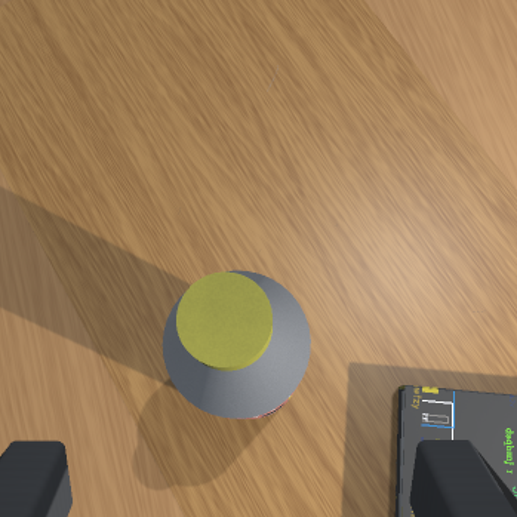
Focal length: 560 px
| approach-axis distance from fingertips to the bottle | 6.1 cm |
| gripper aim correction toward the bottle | Left 0.2 cm, then up 0.0 cm |
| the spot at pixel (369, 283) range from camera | 35.1 cm |
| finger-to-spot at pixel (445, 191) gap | 29.8 cm |
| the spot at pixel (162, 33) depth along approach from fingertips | 34.9 cm |
